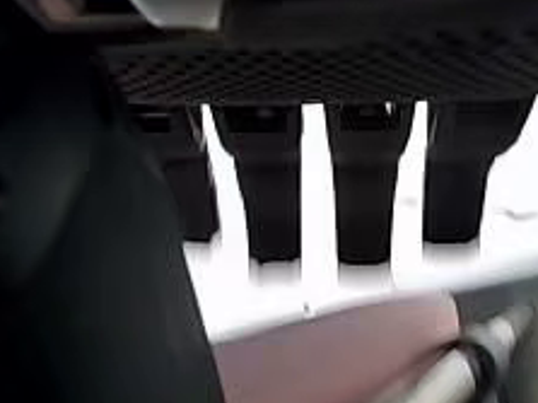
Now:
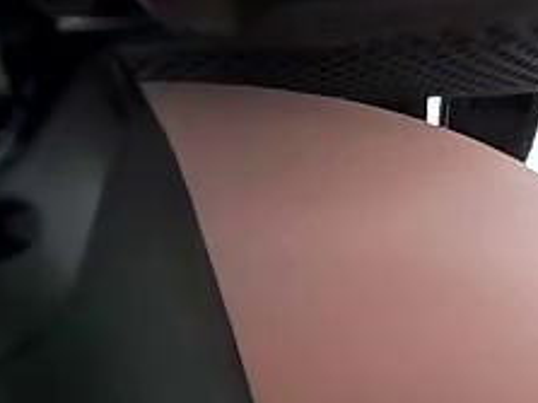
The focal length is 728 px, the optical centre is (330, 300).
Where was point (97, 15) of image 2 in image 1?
on the gripper
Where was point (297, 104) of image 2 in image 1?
moved
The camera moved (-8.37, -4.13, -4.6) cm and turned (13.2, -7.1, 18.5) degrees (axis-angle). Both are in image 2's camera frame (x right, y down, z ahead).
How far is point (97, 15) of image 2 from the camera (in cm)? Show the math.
In image 1: it moves with the camera, so can't triangulate
Depth ≈ 5.6 cm
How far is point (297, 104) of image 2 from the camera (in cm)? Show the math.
In image 1: it moved, so can't triangulate
Depth ≈ 8.3 cm
